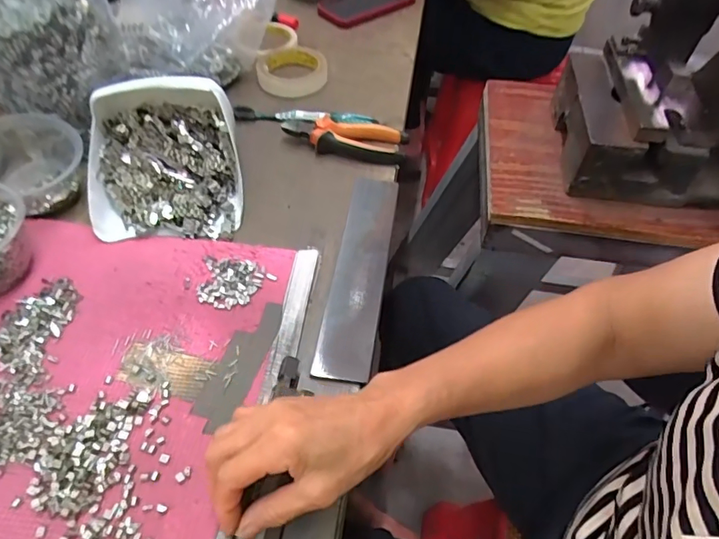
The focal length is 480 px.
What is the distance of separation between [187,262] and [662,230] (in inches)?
21.17

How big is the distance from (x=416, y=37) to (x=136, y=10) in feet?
1.34

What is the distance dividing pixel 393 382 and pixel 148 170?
33.2 centimetres

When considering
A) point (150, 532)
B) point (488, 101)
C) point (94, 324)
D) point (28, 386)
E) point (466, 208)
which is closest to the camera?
point (150, 532)

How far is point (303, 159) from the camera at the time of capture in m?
0.59

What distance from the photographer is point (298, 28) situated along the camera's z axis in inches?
30.61

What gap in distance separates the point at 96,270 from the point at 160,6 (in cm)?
39.1

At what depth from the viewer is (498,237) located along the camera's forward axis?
2.012ft

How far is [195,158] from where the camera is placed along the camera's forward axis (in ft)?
1.68

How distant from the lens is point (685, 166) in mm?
562

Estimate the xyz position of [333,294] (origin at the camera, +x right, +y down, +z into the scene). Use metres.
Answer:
(-0.025, 0.023, 0.455)

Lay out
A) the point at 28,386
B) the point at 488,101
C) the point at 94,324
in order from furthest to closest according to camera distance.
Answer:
the point at 488,101 > the point at 94,324 > the point at 28,386

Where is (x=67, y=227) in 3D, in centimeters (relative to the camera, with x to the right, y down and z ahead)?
(-29.7, -4.3, 48.7)

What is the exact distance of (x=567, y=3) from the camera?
1037 mm

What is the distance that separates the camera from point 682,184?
22.68 inches

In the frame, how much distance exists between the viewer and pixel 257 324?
42.5cm

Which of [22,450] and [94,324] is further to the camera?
[94,324]

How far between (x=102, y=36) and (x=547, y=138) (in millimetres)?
564

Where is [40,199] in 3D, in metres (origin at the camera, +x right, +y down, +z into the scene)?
(-0.332, -0.073, 0.500)

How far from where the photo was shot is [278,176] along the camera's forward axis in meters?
0.56

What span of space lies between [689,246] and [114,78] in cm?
69.8

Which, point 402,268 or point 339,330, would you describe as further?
point 402,268
